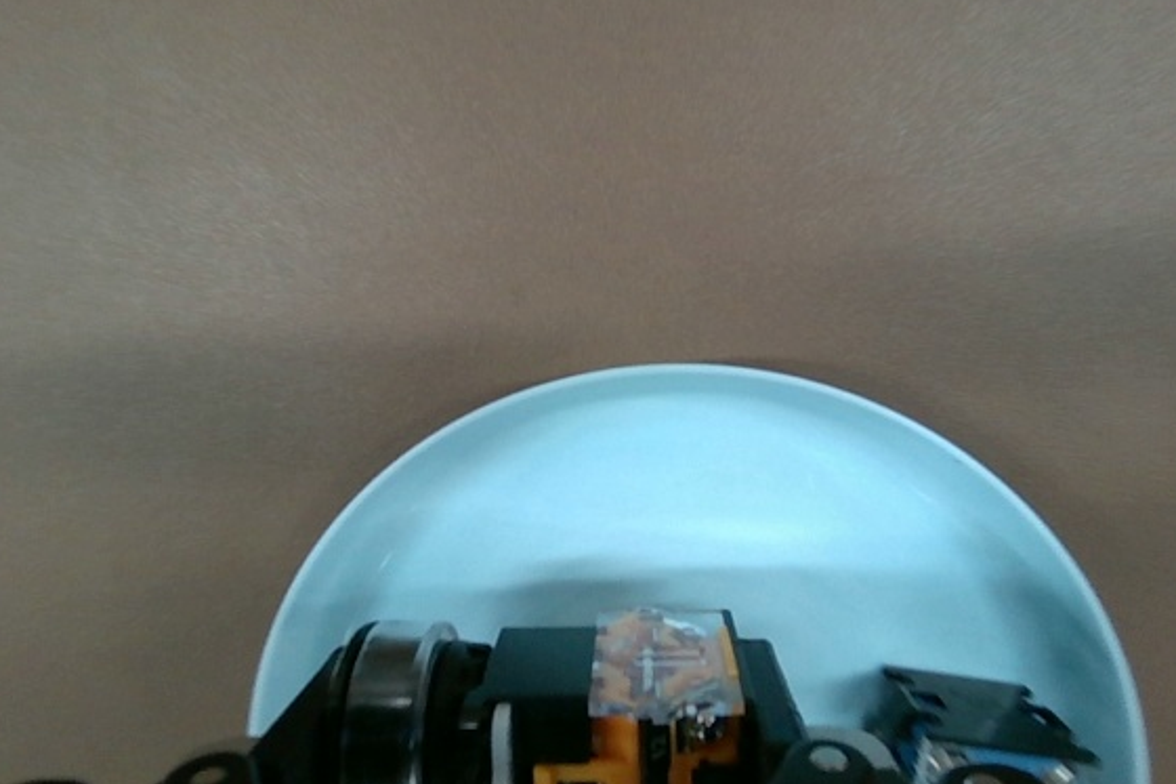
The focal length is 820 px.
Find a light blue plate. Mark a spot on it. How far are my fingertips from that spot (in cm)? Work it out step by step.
Where the fingertips would meet: pixel (554, 676), depth ≈ 16.4 cm
Light blue plate: pixel (769, 497), depth ≈ 17.2 cm
Ahead = object depth - fingertip depth = 17.2 - 16.4 = 0.8 cm
Right of the fingertips ≈ 4.5 cm
Down from the fingertips ≈ -3.5 cm
Straight-line distance = sqrt(ahead^2 + right^2 + down^2) = sqrt(0.8^2 + 4.5^2 + (-3.5)^2) = 5.8 cm
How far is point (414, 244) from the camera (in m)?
0.17
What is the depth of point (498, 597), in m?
0.18
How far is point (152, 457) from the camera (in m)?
0.19
